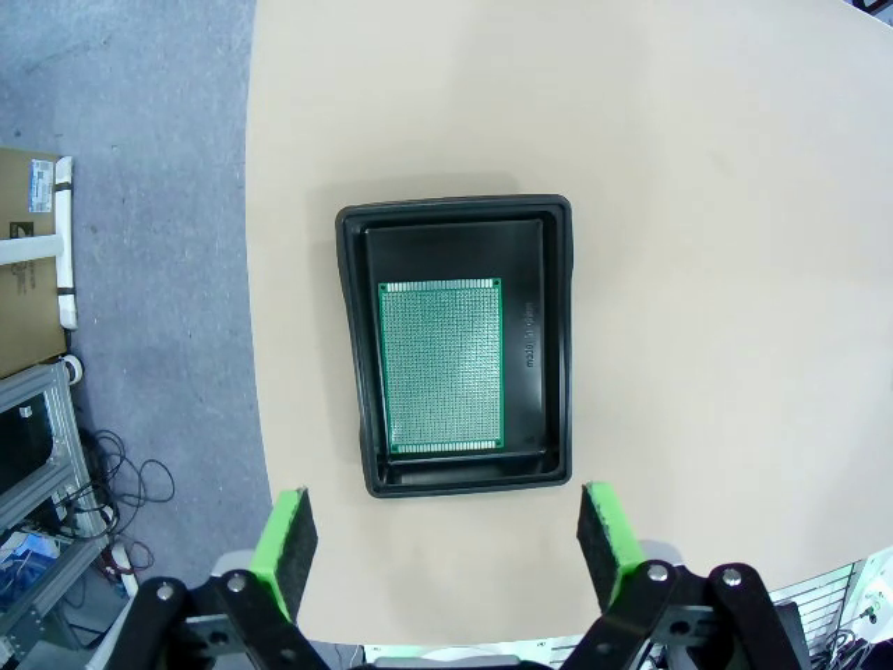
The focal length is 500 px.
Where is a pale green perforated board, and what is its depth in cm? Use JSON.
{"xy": [441, 327], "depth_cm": 32.5}
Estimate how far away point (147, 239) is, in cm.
112.9
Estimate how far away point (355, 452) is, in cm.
34.6
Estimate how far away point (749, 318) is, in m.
0.34
